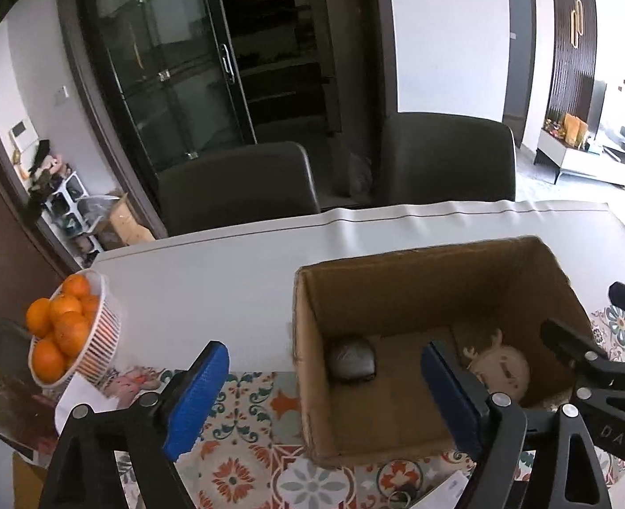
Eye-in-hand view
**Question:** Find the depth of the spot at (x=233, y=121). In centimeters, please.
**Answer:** 125.2 centimeters

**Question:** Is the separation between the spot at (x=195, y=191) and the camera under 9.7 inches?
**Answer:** No

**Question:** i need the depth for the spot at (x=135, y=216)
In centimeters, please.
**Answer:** 150.4 centimeters

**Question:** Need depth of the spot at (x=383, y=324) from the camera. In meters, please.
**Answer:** 0.290 meters

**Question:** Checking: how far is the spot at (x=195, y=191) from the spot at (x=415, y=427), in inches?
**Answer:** 23.2 inches

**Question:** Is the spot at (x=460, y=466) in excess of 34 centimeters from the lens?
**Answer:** No

